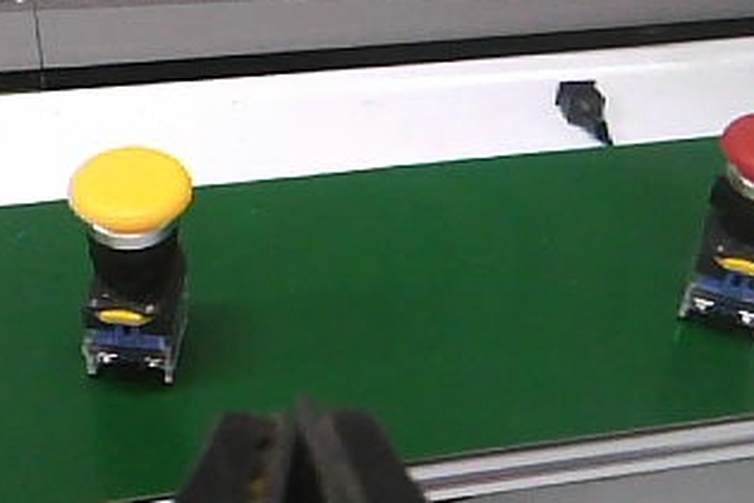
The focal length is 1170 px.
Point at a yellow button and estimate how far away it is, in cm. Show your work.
Pixel: (128, 190)
Edges: (70, 190), (190, 190)
Apparent size = 190 − 70 = 120 px
Real size ≈ 3.6 cm
Distance = focal length × real size ÷ apparent size = 1170 × 3.6 ÷ 120 = 35.1 cm
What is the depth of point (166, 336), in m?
0.381
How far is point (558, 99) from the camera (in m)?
0.642
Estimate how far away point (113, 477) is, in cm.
36.8
